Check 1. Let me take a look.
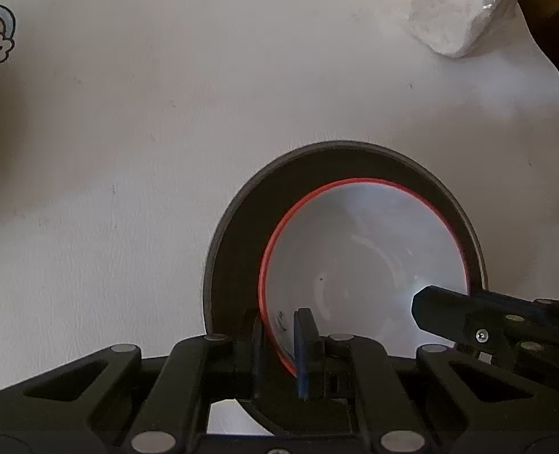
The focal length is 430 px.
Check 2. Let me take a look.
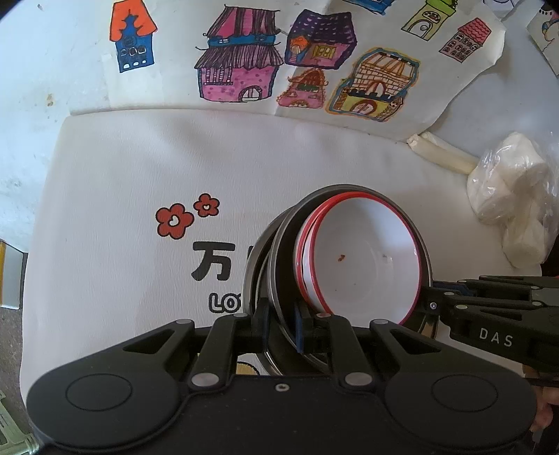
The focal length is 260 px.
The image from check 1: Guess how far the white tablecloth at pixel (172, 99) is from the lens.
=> 20.3 centimetres.
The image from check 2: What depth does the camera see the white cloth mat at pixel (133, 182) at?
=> 19.8 centimetres.
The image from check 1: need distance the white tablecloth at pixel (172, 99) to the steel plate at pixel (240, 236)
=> 9.6 centimetres.
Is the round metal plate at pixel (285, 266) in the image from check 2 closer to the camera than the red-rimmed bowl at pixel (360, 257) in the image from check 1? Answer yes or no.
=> Yes.
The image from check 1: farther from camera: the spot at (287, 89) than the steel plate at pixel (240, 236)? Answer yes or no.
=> Yes.
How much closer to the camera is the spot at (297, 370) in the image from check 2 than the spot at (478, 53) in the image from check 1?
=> 13.4 centimetres.
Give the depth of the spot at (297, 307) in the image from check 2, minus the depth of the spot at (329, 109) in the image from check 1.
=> -10.0 centimetres.
